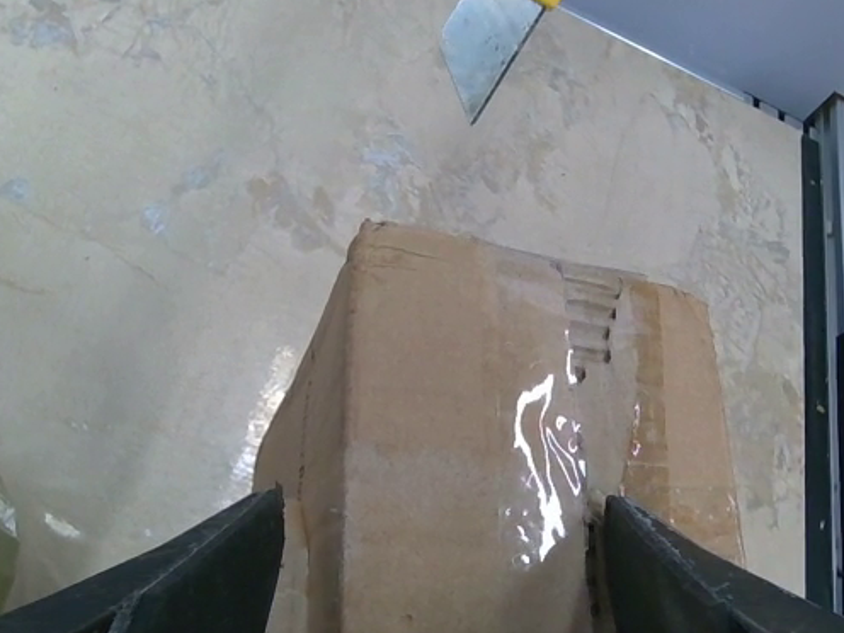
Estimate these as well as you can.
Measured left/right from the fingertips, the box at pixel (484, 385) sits 1 centimeter right.
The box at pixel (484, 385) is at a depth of 15 centimeters.
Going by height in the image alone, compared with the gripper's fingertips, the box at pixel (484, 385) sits higher.
